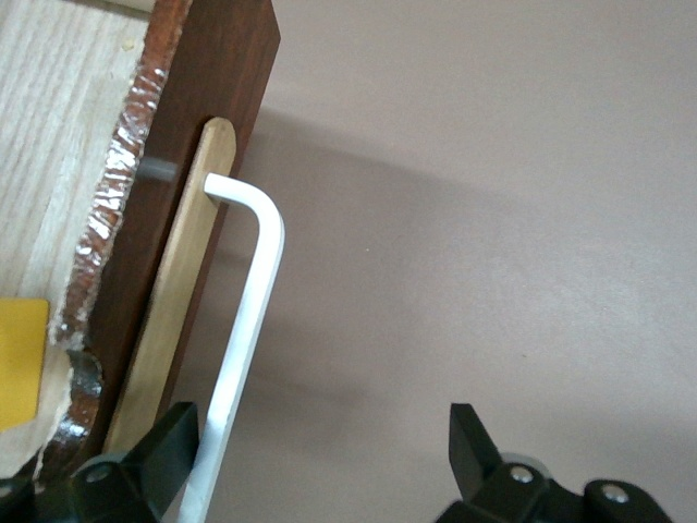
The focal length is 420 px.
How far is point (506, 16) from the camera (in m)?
0.300
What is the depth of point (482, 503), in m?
0.094
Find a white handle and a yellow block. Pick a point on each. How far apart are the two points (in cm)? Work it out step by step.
White handle: pixel (225, 190), depth ≈ 14.8 cm
Yellow block: pixel (23, 316), depth ≈ 17.2 cm
Difference across the image ≈ 10.3 cm
Depth difference = 17.2 − 14.8 = 2.4 cm
Straight-line distance = √(difference across the image² + depth difference²) = √(10.3² + 2.4²) = 10.6 cm
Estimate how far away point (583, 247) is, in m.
0.281
